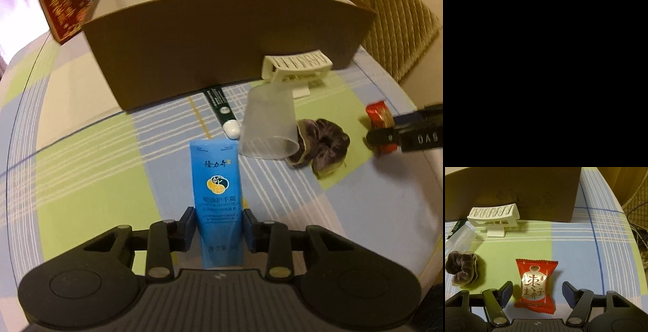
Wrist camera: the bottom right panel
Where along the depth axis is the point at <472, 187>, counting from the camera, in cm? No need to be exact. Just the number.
15
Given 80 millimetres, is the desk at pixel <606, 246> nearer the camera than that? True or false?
false
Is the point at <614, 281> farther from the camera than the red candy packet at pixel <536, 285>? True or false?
true
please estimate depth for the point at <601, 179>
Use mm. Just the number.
293
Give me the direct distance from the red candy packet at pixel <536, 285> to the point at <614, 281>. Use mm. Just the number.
123
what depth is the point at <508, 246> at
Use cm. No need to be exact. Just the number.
20
